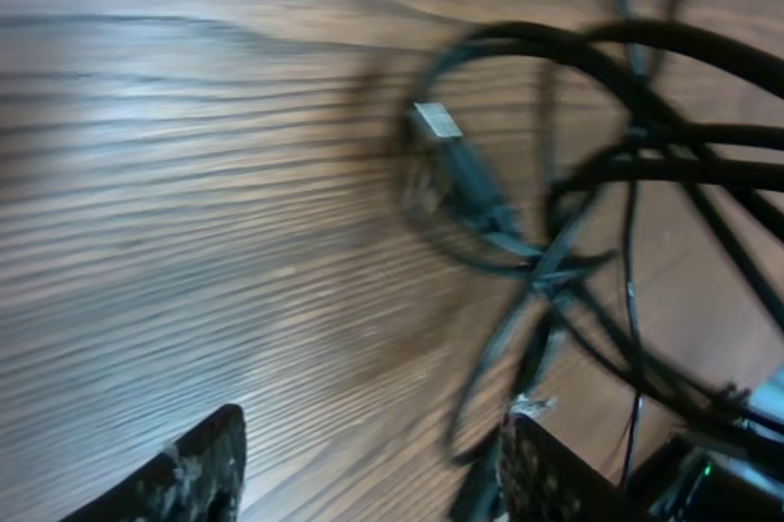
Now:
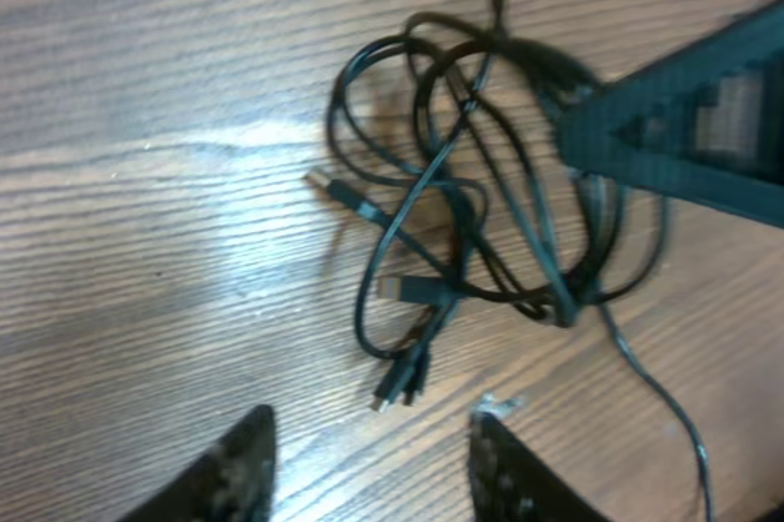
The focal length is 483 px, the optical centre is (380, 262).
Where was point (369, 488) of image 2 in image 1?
[375, 487]
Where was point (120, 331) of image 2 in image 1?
[66, 339]
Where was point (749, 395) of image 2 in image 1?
[682, 353]
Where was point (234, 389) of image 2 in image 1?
[236, 402]
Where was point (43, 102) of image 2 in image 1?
out of view
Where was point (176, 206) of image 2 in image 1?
[165, 132]
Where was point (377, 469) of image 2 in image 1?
[387, 467]
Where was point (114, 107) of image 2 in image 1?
out of view
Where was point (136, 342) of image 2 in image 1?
[94, 352]
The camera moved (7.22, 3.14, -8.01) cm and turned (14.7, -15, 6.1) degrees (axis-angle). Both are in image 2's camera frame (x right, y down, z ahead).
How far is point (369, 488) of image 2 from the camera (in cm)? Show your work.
Same point in image 1: (375, 487)
Lens distortion: small
Corrected for the turn = (375, 487) rotated by (-14.7, 15, -6.1) degrees = (553, 670)
Shift in x = 553 − 369 = 184 px
Pixels from centre = 553 − 380 = 173 px
Depth = (focal length × move right − pixels from centre × move ahead) ÷ shift = (483 × 7.22 − 173 × (-8.01)) ÷ 184 = (3487.26 − (-1385.73)) ÷ 184 = 4872.99 ÷ 184 = 26.5 cm
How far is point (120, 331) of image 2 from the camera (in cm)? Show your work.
Same point in image 1: (66, 339)
Lens distortion: small
Corrected for the turn = (66, 339) rotated by (-14.7, 15, -6.1) degrees = (221, 483)
Shift in y = 483 − 331 = 152 px
Pixels from centre = 483 − 262 = 221 px
Depth = (focal length × move down − pixels from centre × move ahead) ÷ shift = (483 × 3.14 − 221 × (-8.01)) ÷ 152 = (1516.62 − (-1770.21)) ÷ 152 = 3286.83 ÷ 152 = 21.6 cm
